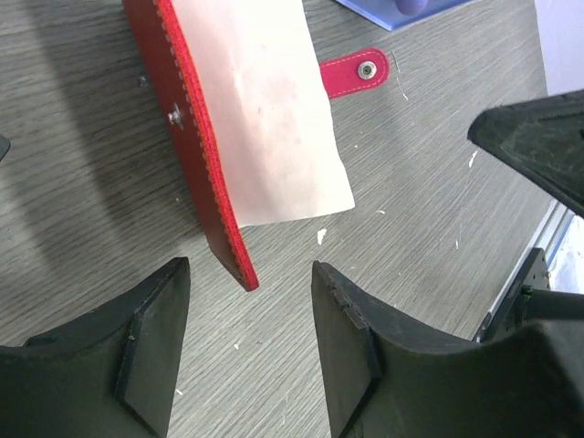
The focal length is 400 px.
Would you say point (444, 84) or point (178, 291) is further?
point (444, 84)

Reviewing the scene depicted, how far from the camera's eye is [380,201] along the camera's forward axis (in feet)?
0.928

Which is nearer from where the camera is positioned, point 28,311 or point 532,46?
point 28,311

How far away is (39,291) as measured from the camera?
132 mm

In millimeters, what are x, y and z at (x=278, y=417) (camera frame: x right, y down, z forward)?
(-8, 107, 212)

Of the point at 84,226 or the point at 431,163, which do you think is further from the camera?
the point at 431,163

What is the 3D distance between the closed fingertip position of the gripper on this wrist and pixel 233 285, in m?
0.048

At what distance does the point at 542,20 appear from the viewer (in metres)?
0.560

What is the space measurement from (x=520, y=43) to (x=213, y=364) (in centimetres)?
53.0

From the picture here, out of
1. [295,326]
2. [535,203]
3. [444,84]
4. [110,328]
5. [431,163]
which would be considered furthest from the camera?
[535,203]

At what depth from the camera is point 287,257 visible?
21.9 cm

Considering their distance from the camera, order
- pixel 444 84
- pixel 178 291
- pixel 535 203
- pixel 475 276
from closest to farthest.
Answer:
pixel 178 291 < pixel 444 84 < pixel 475 276 < pixel 535 203

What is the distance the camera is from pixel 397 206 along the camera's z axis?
299 millimetres

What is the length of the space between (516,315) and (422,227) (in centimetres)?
20.7

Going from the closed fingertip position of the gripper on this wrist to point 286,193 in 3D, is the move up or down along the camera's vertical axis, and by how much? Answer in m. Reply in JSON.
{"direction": "up", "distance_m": 0.028}

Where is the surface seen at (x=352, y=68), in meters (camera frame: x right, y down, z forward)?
(0.032, -0.082, 0.218)

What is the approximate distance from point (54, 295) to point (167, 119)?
0.081m

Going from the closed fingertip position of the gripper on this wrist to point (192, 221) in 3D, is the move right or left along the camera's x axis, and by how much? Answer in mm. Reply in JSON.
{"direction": "left", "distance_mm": 29}

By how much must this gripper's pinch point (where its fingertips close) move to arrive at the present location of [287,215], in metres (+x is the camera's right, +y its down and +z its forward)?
(0.015, -0.020, 0.008)

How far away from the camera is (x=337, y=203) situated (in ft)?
0.514

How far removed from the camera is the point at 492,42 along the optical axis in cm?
43.7

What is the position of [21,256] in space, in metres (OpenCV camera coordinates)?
(-0.094, 0.013, 0.128)

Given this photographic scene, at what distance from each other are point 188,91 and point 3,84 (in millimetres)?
66

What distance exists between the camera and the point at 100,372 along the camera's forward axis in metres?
0.061

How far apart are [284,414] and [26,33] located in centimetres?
21.2

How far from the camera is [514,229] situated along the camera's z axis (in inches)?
18.68

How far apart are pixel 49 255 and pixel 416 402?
0.131 m
